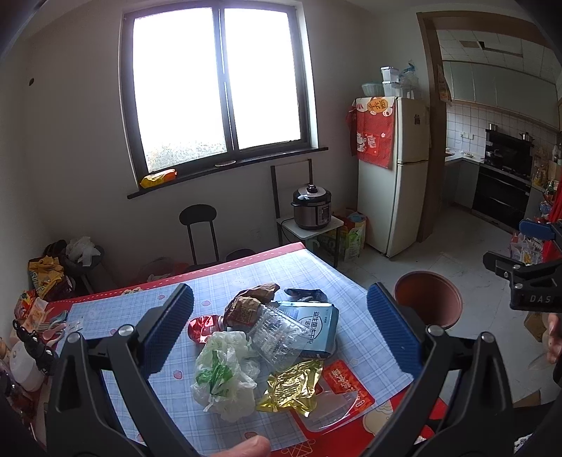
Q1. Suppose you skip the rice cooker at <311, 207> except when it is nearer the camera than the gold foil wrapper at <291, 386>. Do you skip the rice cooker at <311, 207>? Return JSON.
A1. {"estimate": "yes"}

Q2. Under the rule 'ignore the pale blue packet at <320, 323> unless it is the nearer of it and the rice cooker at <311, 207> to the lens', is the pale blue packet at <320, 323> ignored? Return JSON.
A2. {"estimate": "no"}

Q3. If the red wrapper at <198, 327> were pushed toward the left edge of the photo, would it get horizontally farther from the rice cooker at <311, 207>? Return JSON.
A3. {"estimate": "yes"}

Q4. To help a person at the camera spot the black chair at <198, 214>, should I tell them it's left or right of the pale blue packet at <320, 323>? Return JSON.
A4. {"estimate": "left"}

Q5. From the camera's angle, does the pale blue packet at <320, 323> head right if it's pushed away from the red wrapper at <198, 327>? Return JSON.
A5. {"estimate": "yes"}

